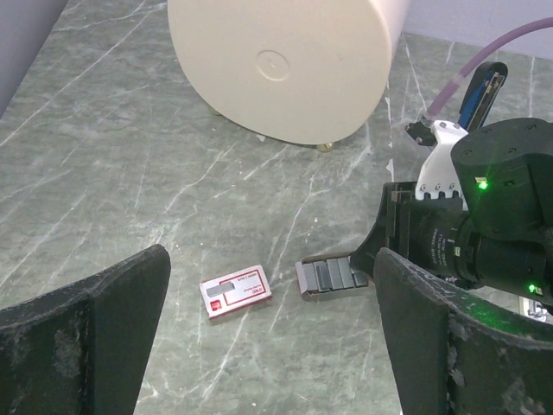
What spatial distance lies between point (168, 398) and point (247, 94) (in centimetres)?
32.5

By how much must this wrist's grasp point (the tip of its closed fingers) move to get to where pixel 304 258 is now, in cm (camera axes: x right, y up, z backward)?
(3.4, -3.9, -27.5)

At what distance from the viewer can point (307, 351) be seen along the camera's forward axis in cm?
38.2

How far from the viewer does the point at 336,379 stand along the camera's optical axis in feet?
1.22

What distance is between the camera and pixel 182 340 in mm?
375

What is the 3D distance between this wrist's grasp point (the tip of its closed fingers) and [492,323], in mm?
89

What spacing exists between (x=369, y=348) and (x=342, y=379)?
4.3 cm

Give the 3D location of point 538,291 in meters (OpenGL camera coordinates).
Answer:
(0.172, -0.055, -0.237)

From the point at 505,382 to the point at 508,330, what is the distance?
1.1 cm

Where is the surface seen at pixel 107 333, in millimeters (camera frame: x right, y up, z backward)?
(-44, -33, -98)

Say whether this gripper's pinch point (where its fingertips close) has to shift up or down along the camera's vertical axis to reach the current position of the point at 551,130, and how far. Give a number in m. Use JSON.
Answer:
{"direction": "up", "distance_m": 0.063}

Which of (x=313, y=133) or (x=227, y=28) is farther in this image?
(x=313, y=133)

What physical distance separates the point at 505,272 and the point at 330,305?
19.3 cm

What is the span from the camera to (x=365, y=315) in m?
0.41

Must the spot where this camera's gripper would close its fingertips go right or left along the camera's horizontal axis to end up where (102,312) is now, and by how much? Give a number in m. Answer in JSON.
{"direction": "left", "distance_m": 0.042}

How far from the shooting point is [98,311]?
3.66 inches

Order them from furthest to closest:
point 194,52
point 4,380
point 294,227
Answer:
point 294,227
point 194,52
point 4,380

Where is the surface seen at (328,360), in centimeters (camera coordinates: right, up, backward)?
(5.4, -15.8, -38.0)

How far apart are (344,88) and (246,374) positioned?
299 mm

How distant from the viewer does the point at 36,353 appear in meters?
0.07

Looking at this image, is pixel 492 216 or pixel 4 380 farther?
pixel 492 216

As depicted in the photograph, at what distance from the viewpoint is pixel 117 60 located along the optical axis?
53.1 cm

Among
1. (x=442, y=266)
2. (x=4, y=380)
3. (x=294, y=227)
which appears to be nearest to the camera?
(x=4, y=380)

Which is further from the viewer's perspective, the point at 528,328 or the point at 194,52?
the point at 194,52

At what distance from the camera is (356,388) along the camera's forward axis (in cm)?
37.1

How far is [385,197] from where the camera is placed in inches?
13.45

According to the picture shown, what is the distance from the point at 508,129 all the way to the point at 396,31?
14.9 cm
